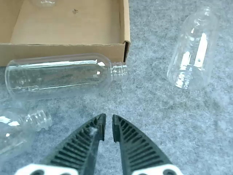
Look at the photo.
Taking depth into account, what's the distance between the spot at (76, 159) and the uncapped bottle at (58, 78)? [centimeters] Number only.
9.9
the depth at the uncapped bottle at (58, 78)? [centimeters] Number only.
16.2
Let me know the depth of the spot at (160, 86). [centimeters] Number only.
18.3
Say the depth of the spot at (163, 47). [centimeters] Number only.
20.9
How far off is the spot at (105, 71) from whoever took this picture? [centimeters] Number only.
16.0
Looking at this photo, is the spot at (133, 96) or the spot at (76, 159) farther from where the picture was taken?
spot at (133, 96)
Which is nearest the camera out of the spot at (80, 157) and the spot at (121, 13)?
spot at (80, 157)
Any idea how far the spot at (121, 13) is from the spot at (80, 157)? [centimeters] Number only.
18.0
